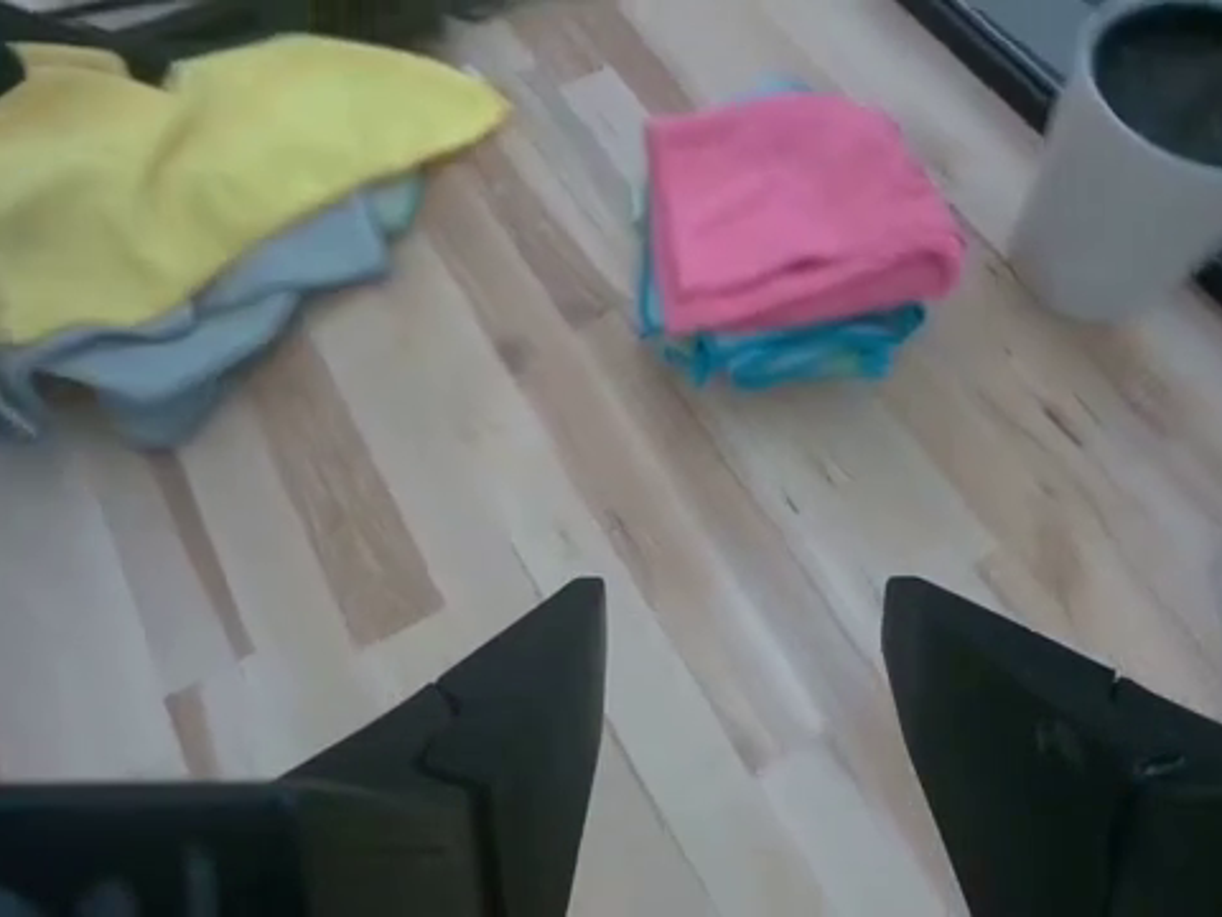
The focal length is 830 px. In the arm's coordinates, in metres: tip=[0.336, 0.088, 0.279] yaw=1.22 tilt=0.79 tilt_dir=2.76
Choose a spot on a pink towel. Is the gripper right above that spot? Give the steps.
Pink towel: pixel (808, 238)
Spot straight below the gripper: (665, 774)
Gap right in the image ≈ 0.068 m
Gap up in the image ≈ 0.252 m
Image right, in the arm's axes = (cos(yaw), sin(yaw)) = (cos(1.22), sin(1.22)) = (0.344, 0.939)
Image up, in the arm's axes = (-sin(yaw), cos(yaw)) = (-0.939, 0.344)
Move = gap right × image right + gap up × image up = 0.068 × (0.344, 0.939) + 0.252 × (-0.939, 0.344) = (-0.213, 0.151) m
Goal = tip + move = (0.336, 0.088) + (-0.213, 0.151) = (0.123, 0.239) m
Distance to move = √((-0.213)² + 0.151²) = 0.261 m
Lined up (within 0.02 m)? 0.261 ≥ 0.02, so no
